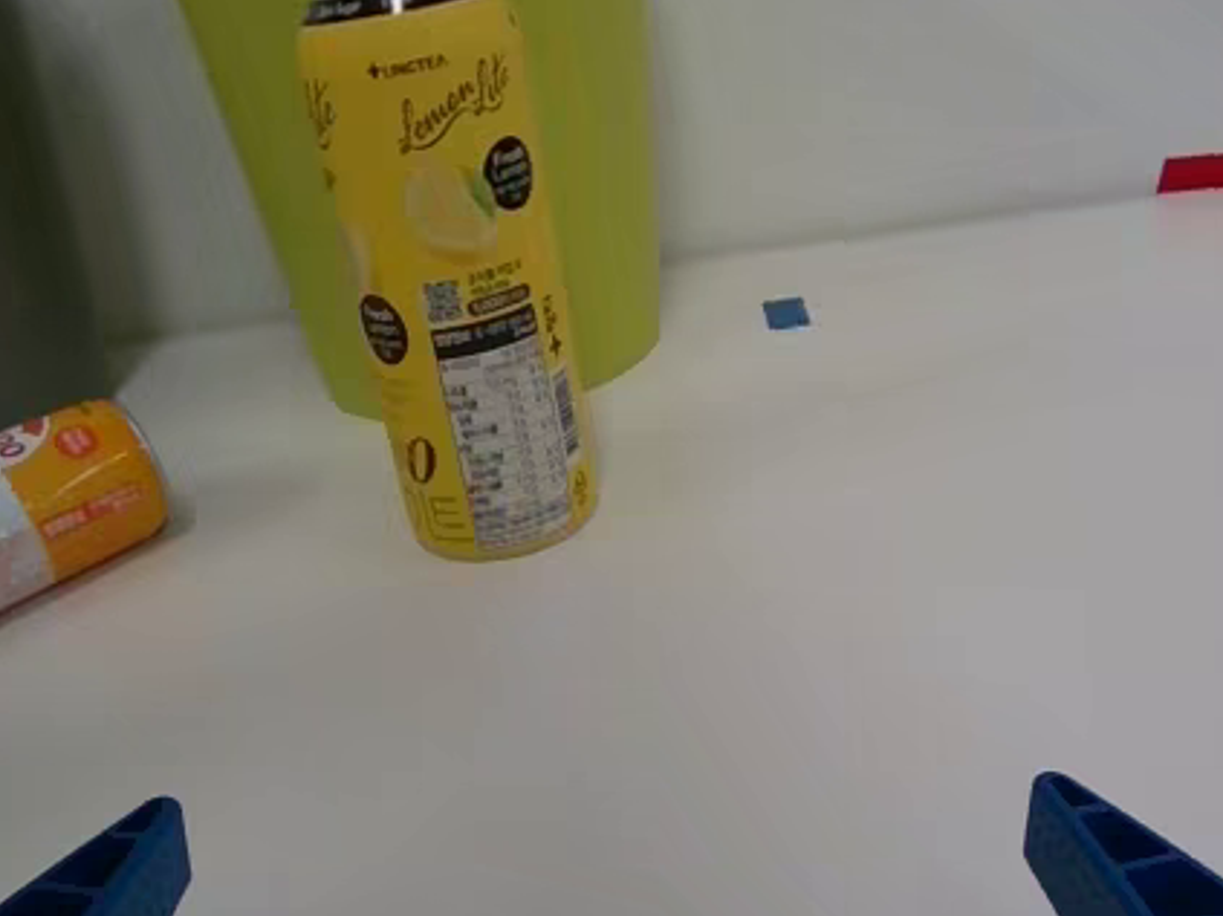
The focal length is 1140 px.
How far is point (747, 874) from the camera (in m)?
0.234
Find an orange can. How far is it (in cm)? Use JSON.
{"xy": [36, 504], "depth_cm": 36.3}
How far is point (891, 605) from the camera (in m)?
0.310
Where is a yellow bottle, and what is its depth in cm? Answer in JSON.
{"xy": [417, 99], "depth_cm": 29.3}
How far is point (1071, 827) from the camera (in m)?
0.133
